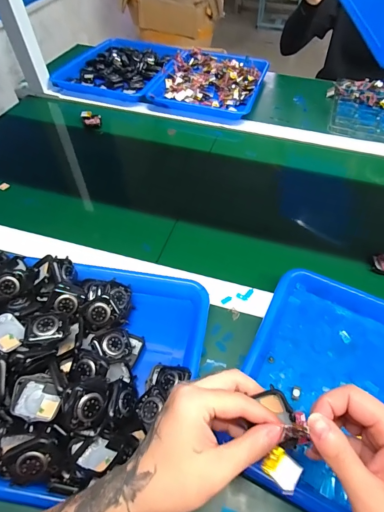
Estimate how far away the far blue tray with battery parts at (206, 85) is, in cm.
82.9
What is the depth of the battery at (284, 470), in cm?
21.8
